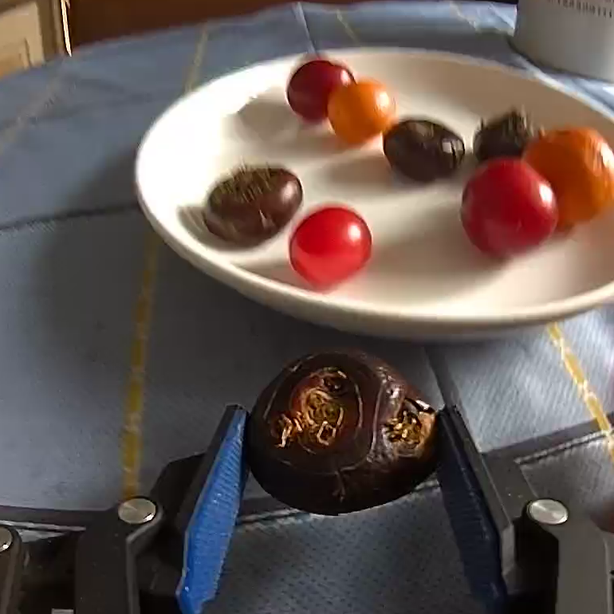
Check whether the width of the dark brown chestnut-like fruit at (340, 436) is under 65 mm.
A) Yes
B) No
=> A
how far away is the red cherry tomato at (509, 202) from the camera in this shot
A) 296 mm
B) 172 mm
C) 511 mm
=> B
